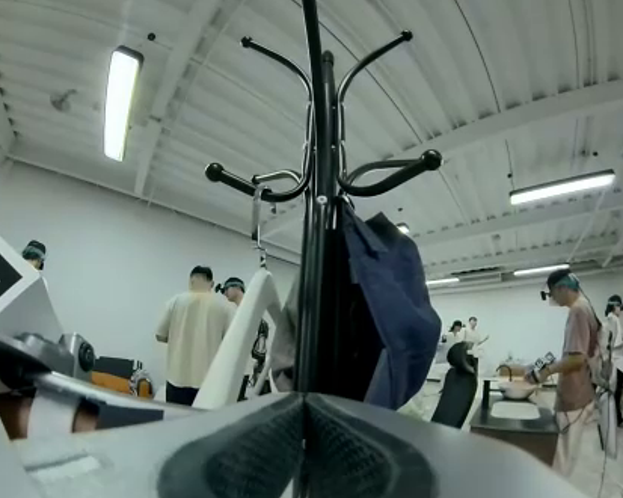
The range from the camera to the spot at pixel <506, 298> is 12 feet.
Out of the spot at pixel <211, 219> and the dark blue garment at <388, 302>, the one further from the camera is the spot at pixel <211, 219>.
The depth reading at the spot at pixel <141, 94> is 5 feet.
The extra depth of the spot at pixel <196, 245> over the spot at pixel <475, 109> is 6 feet.
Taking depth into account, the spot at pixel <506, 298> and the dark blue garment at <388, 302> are 17 feet apart.
